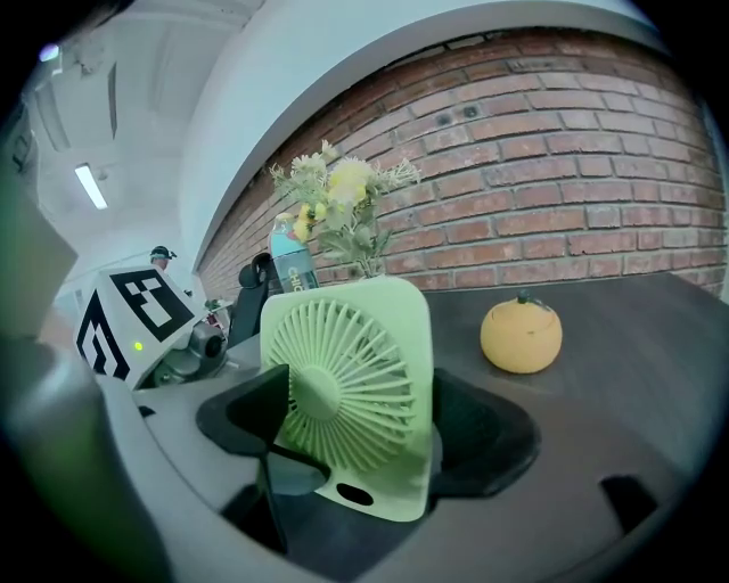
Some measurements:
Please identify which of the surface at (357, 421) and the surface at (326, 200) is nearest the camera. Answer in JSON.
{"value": "surface at (357, 421)"}

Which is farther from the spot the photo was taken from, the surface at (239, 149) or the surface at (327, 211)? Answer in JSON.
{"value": "surface at (239, 149)"}

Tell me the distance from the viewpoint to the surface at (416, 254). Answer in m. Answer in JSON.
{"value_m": 0.464}

